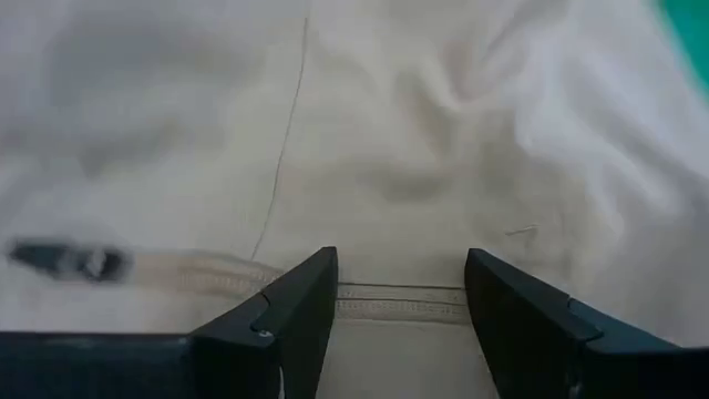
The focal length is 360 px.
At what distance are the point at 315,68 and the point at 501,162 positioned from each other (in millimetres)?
78

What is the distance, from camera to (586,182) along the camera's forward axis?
4.71 inches

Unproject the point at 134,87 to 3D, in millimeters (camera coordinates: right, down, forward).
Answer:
(-86, -45, 136)

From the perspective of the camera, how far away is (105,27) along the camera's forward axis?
0.14 metres

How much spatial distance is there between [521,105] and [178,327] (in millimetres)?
138

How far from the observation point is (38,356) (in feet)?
0.12

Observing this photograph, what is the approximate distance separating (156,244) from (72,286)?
0.03 meters

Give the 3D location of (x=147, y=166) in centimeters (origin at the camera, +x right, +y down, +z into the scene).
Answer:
(-7.6, -1.3, 13.0)

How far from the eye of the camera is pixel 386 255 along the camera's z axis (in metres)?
0.12

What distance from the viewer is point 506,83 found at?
13.1 centimetres

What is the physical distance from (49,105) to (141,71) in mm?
35

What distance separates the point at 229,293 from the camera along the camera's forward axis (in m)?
0.12

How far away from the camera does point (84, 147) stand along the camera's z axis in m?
0.13

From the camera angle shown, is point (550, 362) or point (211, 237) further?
point (211, 237)

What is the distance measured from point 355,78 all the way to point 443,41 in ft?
0.12

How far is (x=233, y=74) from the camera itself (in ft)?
0.46

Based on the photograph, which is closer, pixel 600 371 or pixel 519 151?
pixel 600 371

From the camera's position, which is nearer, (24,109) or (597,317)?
(597,317)

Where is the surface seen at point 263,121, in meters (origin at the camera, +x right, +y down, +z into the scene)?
(-0.035, -0.031, 0.135)

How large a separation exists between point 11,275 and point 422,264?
0.13 meters

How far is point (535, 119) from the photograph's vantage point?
0.13 metres
